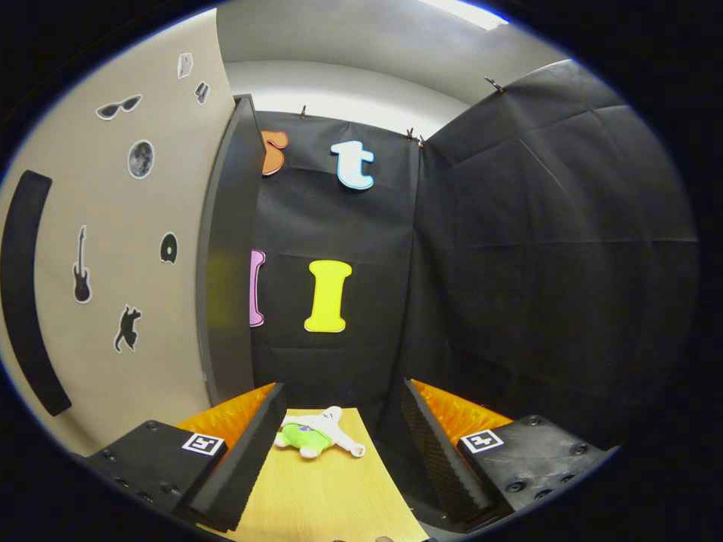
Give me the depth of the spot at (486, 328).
That's 24.2 inches.
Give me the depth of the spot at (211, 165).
That's 11.8 inches.
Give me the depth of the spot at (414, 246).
That's 38.8 inches.
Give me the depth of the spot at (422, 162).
That's 38.1 inches.
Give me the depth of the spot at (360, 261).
That's 36.1 inches.
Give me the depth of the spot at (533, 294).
That's 19.2 inches.
